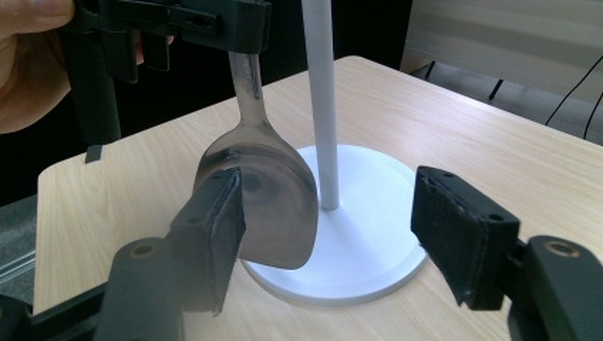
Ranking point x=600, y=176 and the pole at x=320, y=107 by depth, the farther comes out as point x=600, y=176.
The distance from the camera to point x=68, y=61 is 18.5 centimetres.
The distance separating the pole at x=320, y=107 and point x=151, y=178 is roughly 28.0 centimetres.
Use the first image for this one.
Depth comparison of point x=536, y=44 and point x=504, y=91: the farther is point x=504, y=91.
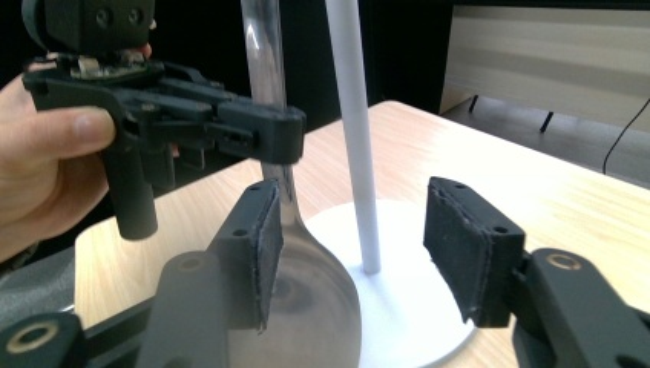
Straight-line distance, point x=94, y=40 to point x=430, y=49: 122.7 centimetres.
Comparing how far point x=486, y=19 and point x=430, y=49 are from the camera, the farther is point x=486, y=19.
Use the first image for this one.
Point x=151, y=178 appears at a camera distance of 41.1 centimetres.
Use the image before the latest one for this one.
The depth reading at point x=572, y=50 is 113.0 centimetres.
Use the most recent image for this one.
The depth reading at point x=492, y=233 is 6.9 centimetres.
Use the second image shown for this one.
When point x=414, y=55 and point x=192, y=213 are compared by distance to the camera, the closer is point x=192, y=213.
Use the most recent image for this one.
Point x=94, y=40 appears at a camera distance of 16.0 centimetres.
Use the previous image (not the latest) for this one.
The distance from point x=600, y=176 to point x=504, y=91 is 152.4 centimetres.
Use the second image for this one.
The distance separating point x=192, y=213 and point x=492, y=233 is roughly 47.0 centimetres.
